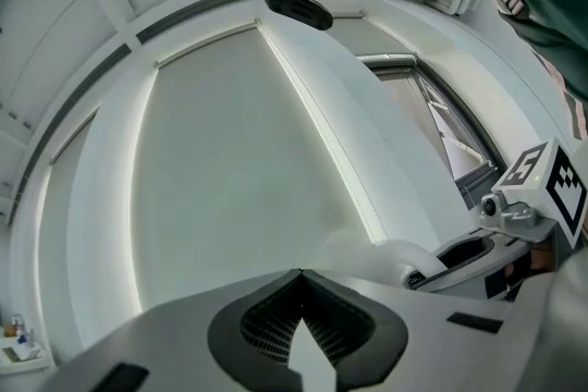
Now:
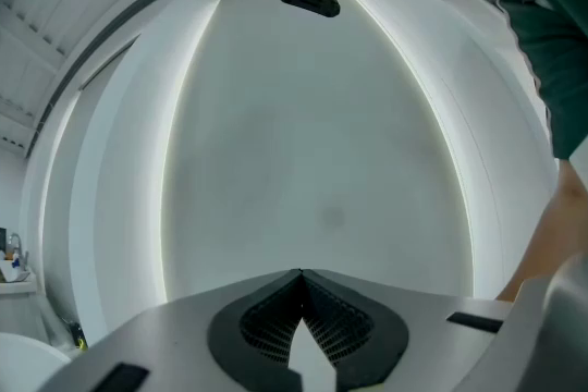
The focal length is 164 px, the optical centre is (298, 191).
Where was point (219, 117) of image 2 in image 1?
[165, 225]
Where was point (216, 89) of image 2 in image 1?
[159, 196]
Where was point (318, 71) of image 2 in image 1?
[235, 169]
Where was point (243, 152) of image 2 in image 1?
[187, 259]
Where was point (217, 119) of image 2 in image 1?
[164, 227]
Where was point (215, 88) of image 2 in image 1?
[158, 195]
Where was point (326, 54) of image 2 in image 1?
[241, 147]
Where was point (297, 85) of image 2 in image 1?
[218, 189]
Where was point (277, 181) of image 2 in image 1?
[214, 282]
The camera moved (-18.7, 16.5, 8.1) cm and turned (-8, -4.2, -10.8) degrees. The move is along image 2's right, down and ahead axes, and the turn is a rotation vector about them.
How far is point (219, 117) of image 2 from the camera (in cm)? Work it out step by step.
Same point in image 1: (165, 225)
Lens distortion: too large to triangulate
Depth ≈ 38.8 cm
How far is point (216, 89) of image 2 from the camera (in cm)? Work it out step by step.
Same point in image 1: (159, 196)
Lens distortion: too large to triangulate
Depth ≈ 40.9 cm
